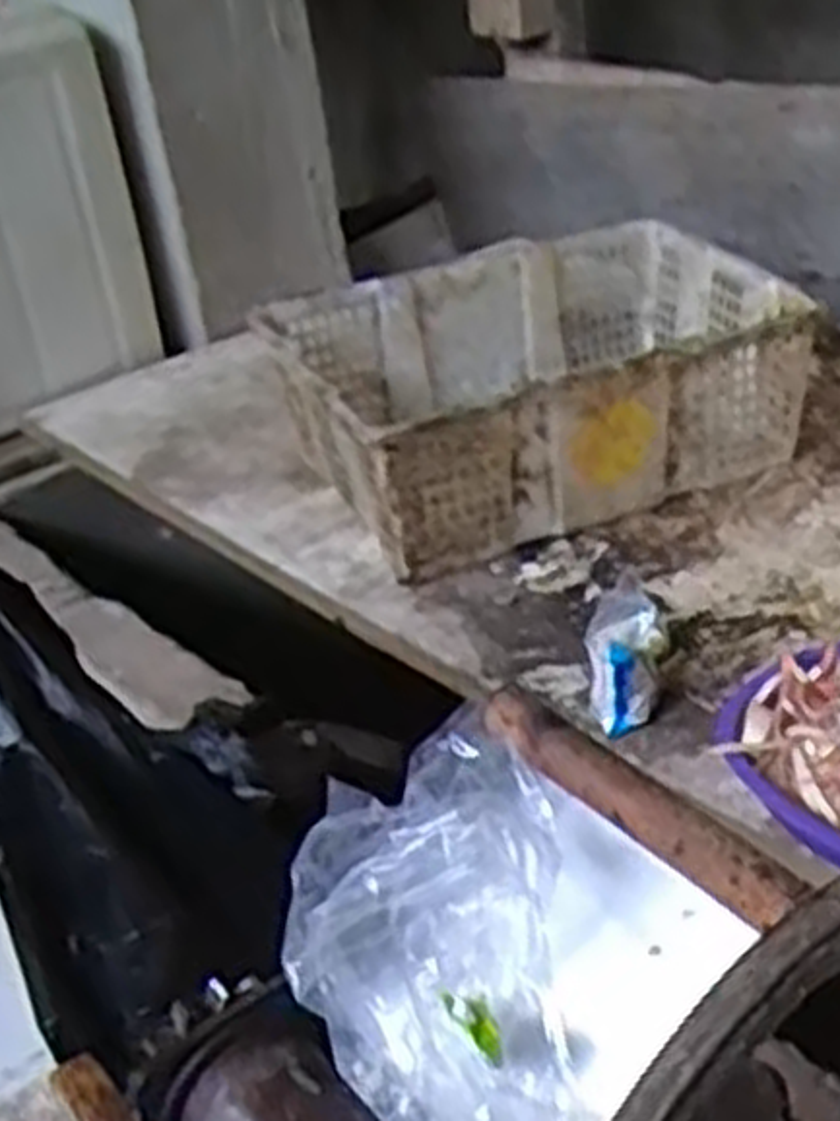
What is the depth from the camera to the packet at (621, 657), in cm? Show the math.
Edge pixels: (639, 585), (606, 736)
Real size across the line of sight ≈ 11.9 cm
Size in the image = sqrt((639 - 606)^2 + (736 - 585)^2) = 155 px
Focal length ≈ 1440 px
Distance = focal length * real size / size in the image = 1440 * 11.9 / 155 = 110.6 cm
